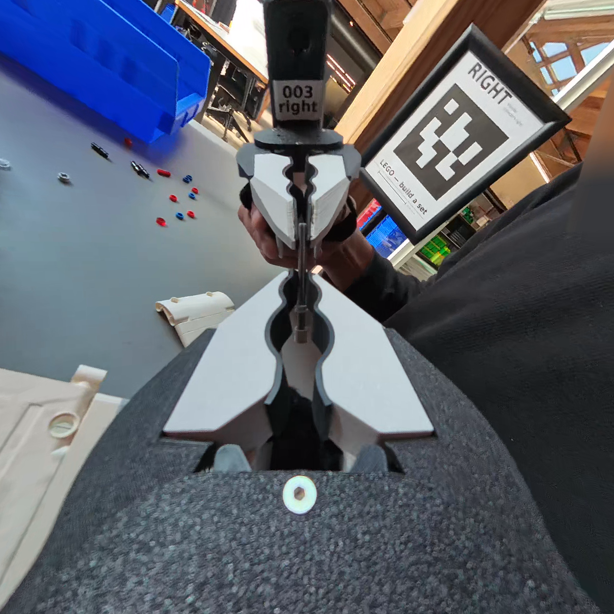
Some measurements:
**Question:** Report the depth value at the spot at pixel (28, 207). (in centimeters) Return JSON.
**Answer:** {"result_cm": 18.7}

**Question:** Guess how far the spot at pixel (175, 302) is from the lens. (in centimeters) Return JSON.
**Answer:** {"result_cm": 20.3}

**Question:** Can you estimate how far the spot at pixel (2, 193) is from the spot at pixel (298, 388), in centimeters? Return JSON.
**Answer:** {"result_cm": 25.3}

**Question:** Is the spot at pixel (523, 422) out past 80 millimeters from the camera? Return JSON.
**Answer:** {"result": true}

